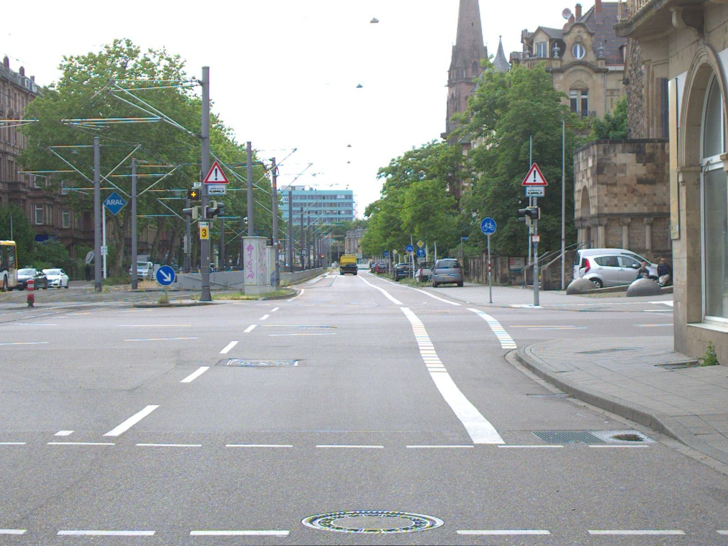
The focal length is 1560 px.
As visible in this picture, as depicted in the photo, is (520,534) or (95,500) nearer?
(520,534)

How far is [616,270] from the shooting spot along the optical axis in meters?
64.0

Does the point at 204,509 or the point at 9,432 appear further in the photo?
the point at 9,432

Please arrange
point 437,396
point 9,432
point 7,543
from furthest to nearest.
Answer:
point 437,396
point 9,432
point 7,543

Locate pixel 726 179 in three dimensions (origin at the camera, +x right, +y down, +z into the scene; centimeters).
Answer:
(487, -124, 2095)

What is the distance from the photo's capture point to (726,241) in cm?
2092

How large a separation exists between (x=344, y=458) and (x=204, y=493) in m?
2.10

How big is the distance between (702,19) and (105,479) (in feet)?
39.7

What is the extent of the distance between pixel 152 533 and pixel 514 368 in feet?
46.9

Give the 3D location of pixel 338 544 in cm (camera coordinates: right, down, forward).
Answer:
(-13, 138, 800)

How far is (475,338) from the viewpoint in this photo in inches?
1134

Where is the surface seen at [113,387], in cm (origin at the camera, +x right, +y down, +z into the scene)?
(-286, 130, 1777)

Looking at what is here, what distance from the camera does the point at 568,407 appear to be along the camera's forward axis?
1637 cm

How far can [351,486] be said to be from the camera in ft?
33.1

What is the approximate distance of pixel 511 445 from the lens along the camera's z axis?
41.0ft

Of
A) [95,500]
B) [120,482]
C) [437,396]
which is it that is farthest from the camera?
[437,396]

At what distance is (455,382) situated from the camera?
20.0 metres

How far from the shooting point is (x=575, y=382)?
19.0 m

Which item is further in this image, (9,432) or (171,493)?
(9,432)

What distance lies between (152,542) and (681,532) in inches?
111

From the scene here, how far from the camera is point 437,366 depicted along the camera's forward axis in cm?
2256

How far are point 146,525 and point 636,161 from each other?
65.0 metres

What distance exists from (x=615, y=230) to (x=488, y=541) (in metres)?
64.9
